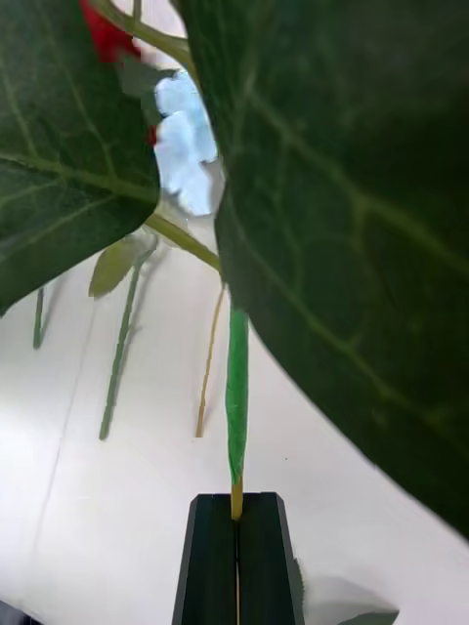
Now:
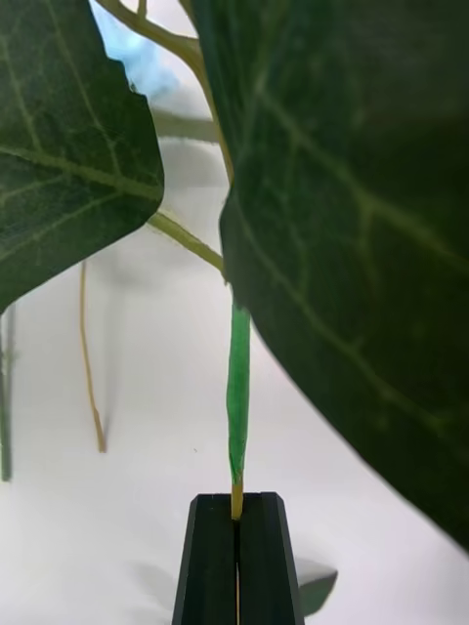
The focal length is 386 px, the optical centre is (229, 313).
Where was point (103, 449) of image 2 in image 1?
[198, 436]
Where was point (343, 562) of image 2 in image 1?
[405, 604]
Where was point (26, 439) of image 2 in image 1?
[128, 408]
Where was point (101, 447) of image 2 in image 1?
[197, 433]
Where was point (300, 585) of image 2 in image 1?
[356, 613]
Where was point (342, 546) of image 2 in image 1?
[408, 588]
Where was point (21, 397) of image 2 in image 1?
[132, 369]
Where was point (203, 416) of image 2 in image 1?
[302, 429]
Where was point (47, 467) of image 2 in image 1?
[141, 437]
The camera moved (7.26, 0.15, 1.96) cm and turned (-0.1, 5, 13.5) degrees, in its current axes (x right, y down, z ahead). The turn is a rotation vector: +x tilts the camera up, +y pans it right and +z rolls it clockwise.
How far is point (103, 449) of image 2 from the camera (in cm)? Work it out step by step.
In image 1: (198, 436)
Lens distortion: small
With the camera's turn undone = (198, 436) rotated by (0.1, -5, -13.5) degrees = (194, 444)
Disparity in x = 194 − 103 = 91 px
Pixels from centre = 194 − 229 = -35 px
Depth = (focal length × move right − pixels from centre × move ahead) ÷ disparity = (386 × 7.26 − (-35) × 1.96) ÷ 91 = (2802.36 − (-68.6)) ÷ 91 = 2870.96 ÷ 91 = 31.5 cm
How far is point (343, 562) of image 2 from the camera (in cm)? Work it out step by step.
In image 1: (405, 604)
Lens distortion: too large to triangulate
Depth by eye ≈ 28.7 cm
